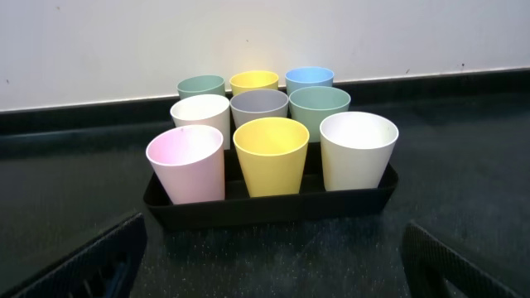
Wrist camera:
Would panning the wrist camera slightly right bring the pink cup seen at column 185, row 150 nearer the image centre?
no
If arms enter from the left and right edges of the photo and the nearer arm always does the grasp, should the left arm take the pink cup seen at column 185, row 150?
yes
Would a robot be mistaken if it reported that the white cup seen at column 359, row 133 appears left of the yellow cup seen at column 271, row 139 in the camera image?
yes
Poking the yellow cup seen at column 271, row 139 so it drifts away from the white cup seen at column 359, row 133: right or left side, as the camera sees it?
right
